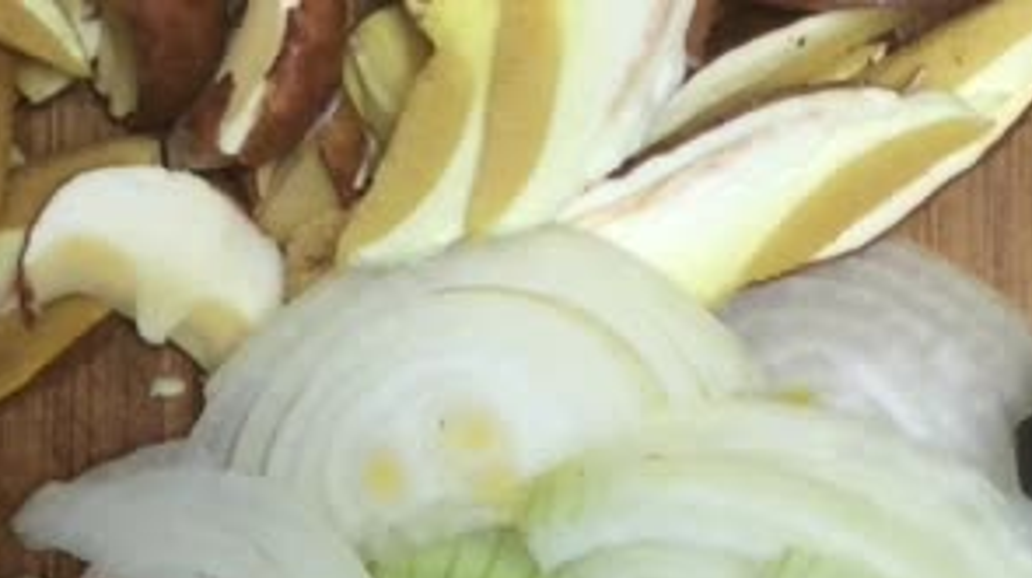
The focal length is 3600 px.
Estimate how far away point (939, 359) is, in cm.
51.9
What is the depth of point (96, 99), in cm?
54.1
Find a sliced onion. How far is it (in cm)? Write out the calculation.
Position in the image: (463, 380)
Opposite edges: (204, 443), (715, 324)
Size in the image = sqrt((715 - 204)**2 + (443 - 324)**2) = 525 px
True size ~ 7.5 cm
Depth = focal length * true size / size in the image = 3600 * 7.5 / 525 = 51.4 cm
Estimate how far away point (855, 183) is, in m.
0.509
